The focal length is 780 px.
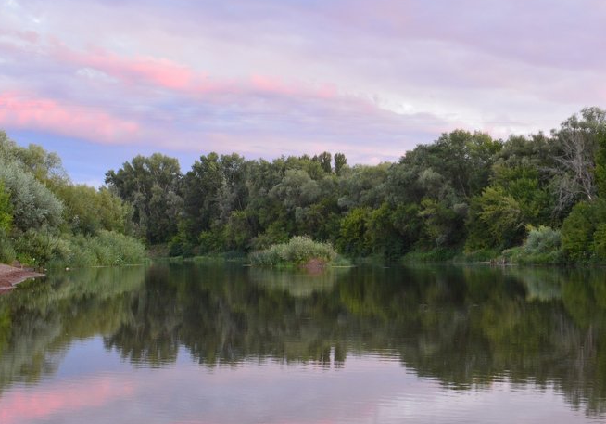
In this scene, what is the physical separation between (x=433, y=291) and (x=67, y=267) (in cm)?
2719

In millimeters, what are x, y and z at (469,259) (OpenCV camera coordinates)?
(14167, 4042, 65821)

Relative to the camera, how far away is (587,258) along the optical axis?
4615 cm

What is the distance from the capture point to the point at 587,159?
190 ft

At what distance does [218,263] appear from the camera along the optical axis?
247ft

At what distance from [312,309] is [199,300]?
5100 millimetres

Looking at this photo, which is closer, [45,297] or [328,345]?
[328,345]

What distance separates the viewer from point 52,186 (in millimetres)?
57415

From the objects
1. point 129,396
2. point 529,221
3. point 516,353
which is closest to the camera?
point 129,396

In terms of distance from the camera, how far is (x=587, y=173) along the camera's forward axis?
184 feet

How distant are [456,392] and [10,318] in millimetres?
11503

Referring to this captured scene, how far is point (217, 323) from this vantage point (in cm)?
1686

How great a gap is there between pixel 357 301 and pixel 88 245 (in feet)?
122

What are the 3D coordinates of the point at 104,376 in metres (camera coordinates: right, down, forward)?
(-2.46, 2.05, 10.24)

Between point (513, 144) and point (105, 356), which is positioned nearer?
point (105, 356)

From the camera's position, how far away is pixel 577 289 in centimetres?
2544

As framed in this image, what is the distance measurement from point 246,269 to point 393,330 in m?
41.7

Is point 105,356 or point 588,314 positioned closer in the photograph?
point 105,356

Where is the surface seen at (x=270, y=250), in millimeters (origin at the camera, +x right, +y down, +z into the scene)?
(-2601, 3158, 64857)

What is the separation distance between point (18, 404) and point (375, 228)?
7137 cm

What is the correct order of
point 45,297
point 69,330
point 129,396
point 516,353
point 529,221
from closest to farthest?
1. point 129,396
2. point 516,353
3. point 69,330
4. point 45,297
5. point 529,221

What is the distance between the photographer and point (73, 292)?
26.1 metres

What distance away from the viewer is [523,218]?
59.2m
